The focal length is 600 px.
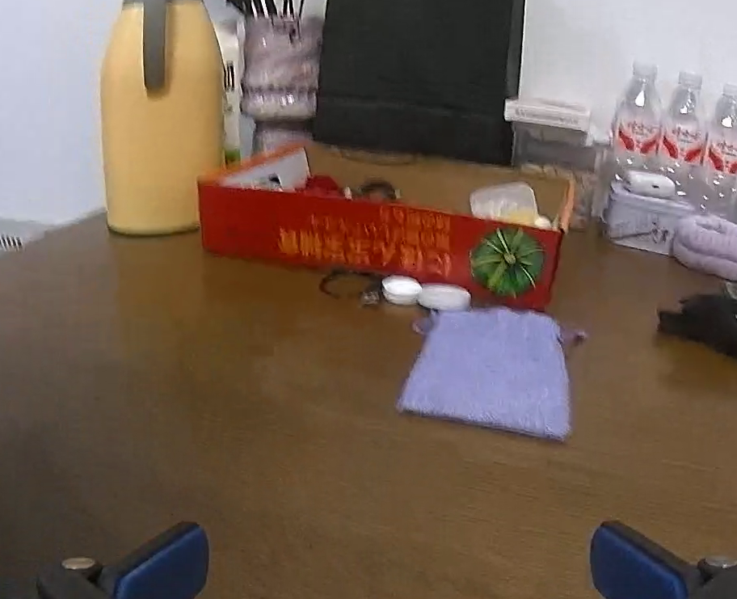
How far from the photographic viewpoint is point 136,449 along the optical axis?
0.980ft

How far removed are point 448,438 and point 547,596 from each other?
0.375ft

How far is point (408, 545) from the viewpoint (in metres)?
0.246

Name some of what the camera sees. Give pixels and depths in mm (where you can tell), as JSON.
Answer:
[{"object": "yellow thermos jug", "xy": [161, 99], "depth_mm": 568}, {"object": "red cardboard box", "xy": [379, 238], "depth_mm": 498}, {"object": "black hair tie", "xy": [345, 284]}, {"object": "lilac cloth pouch", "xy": [489, 373], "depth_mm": 372}]

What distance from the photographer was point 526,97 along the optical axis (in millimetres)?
785

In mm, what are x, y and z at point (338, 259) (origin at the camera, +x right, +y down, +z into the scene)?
(-26, -34, 520)

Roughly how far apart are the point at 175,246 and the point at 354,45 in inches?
14.23

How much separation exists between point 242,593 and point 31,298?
0.380 metres

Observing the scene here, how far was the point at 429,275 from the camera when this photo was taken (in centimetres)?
49.6

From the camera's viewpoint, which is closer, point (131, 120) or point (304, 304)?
point (304, 304)

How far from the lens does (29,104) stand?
44.16 inches

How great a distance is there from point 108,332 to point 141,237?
0.732 feet

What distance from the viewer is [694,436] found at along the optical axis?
32.5 centimetres

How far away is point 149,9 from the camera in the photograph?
0.502m

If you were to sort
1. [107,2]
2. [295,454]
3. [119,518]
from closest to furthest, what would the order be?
[119,518]
[295,454]
[107,2]

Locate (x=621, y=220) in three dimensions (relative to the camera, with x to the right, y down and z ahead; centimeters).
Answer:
(29.7, -10.1, 67.0)

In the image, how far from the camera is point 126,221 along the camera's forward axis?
61.9 cm

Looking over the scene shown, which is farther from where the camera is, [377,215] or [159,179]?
[159,179]
